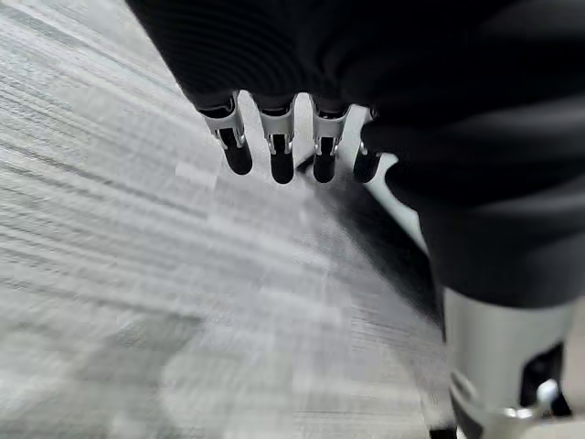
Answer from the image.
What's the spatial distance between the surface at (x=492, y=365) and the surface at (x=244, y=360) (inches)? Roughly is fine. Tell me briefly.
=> Around 17 inches, point to point.
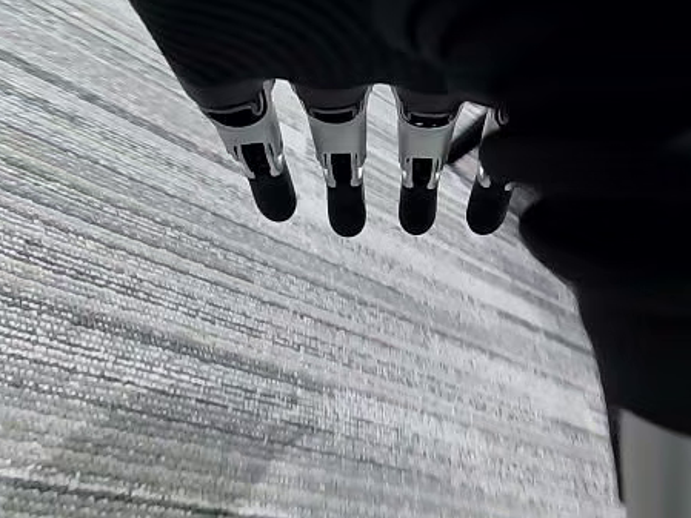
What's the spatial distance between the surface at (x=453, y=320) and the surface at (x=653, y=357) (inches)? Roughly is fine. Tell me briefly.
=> Around 15 inches, point to point.
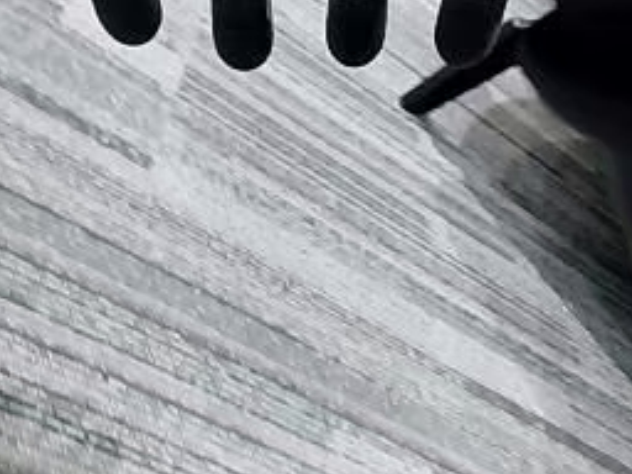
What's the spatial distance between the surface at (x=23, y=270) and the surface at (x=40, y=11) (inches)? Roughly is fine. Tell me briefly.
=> Around 7 inches, point to point.
